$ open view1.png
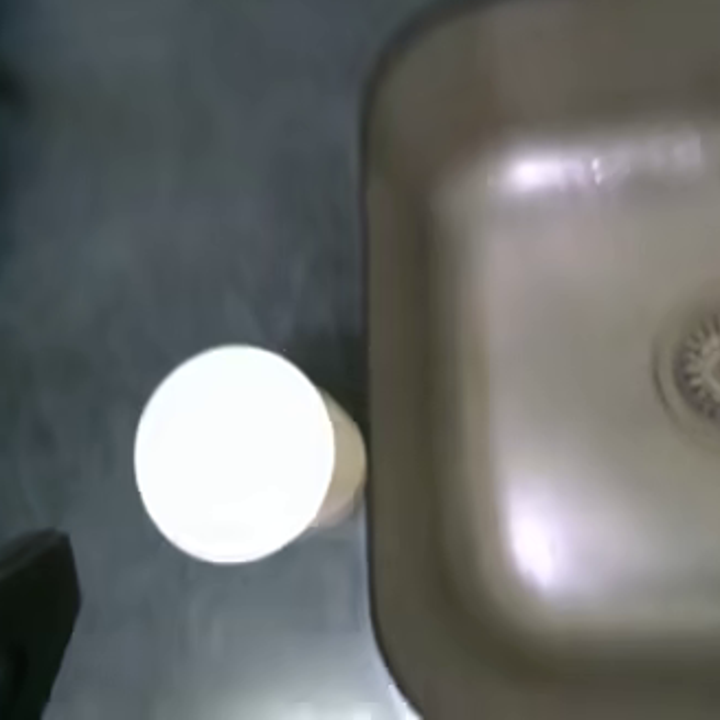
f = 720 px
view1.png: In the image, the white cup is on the left.
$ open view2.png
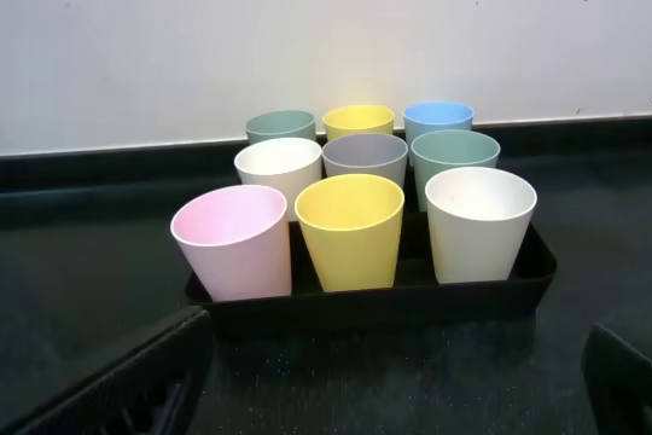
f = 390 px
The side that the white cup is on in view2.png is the right.
